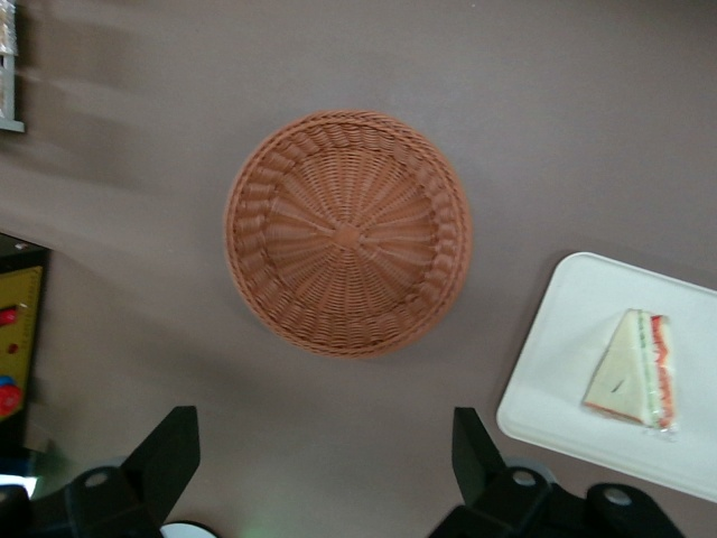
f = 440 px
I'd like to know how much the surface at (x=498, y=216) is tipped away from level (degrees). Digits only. 0
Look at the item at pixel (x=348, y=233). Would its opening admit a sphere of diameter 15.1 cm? Yes.
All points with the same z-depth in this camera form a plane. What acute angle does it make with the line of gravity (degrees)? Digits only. 78
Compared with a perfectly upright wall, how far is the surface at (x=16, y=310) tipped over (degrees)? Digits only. 0
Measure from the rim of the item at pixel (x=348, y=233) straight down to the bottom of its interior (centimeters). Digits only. 4.4
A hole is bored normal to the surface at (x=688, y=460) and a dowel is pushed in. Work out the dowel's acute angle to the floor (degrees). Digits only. 89
